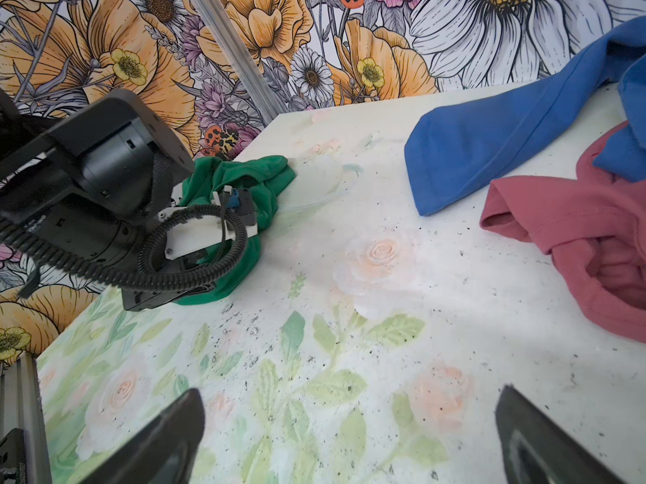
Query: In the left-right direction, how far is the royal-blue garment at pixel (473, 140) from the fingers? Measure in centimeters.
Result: I'd say 15.6 centimeters to the right.
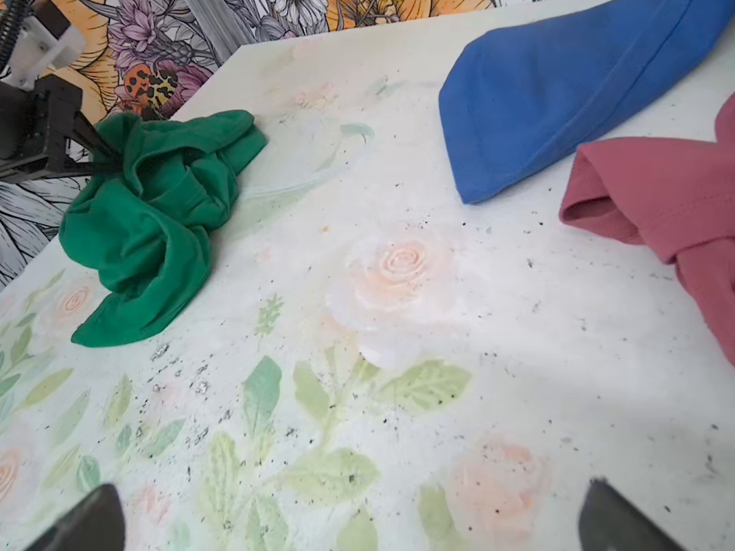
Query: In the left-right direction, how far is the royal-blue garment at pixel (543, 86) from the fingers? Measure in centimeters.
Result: I'd say 15.2 centimeters to the right.
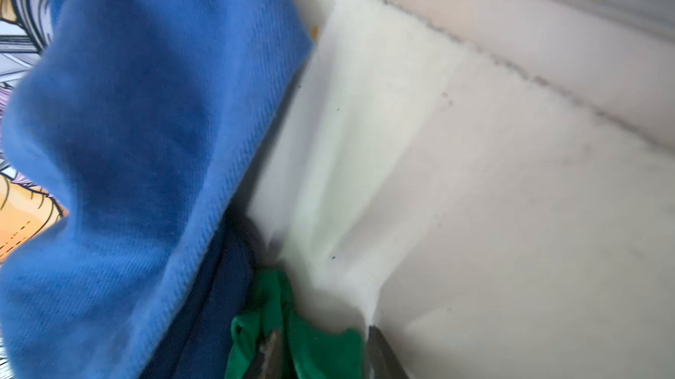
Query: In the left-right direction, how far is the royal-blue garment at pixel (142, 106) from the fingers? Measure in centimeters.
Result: I'd say 7.1 centimeters to the left.
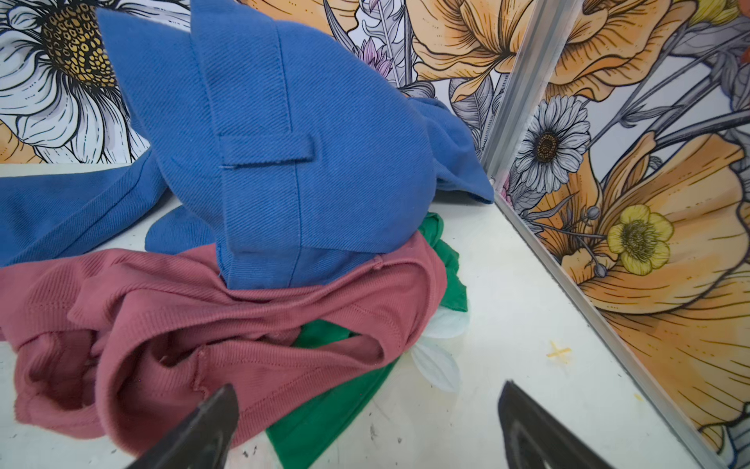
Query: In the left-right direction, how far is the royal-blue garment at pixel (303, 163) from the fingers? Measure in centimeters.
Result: I'd say 3.4 centimeters to the left.
